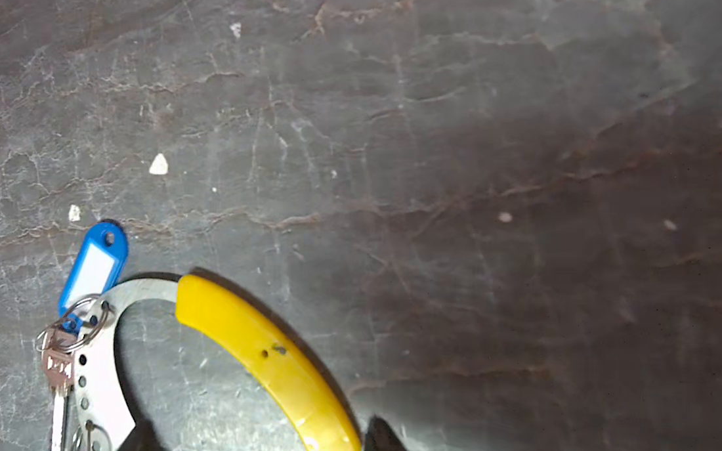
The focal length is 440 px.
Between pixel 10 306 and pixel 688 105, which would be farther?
pixel 10 306

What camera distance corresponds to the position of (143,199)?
167 millimetres

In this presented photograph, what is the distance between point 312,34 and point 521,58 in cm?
6.7

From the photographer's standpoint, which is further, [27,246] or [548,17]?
[27,246]

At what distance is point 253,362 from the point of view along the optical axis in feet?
0.505

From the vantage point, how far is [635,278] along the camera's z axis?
5.59 inches

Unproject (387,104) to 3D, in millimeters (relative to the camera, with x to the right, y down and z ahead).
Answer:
(7, -38, 153)

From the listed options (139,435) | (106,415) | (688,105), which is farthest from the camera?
(106,415)

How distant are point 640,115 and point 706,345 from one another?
0.190 ft

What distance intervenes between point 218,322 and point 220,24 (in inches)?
4.23

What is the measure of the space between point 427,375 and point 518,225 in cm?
5.1

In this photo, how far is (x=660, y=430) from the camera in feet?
0.461

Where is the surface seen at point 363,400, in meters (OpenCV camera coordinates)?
(-0.001, 0.053, 0.152)

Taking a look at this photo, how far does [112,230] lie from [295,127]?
3.44 inches

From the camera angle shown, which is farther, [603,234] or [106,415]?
[106,415]

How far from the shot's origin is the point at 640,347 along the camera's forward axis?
14.1 centimetres

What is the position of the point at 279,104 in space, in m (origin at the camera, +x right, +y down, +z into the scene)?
(-0.031, -0.042, 0.158)

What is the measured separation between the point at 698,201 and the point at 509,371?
6.4 centimetres

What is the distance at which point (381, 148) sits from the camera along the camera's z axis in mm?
153

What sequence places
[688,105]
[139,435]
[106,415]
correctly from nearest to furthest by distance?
[139,435] < [688,105] < [106,415]

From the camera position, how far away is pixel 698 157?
0.459 ft

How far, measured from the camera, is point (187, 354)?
0.163 metres

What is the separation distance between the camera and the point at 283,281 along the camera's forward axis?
15.7 centimetres
